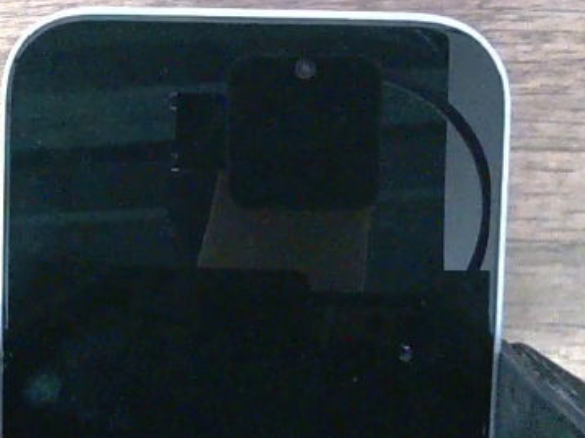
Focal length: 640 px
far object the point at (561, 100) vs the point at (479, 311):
point at (561, 100)
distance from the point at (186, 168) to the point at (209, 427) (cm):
4
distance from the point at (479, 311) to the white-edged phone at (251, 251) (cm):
3
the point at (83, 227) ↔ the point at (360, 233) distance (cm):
4
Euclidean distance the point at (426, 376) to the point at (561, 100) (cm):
8
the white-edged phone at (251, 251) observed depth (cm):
9
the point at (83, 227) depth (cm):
9
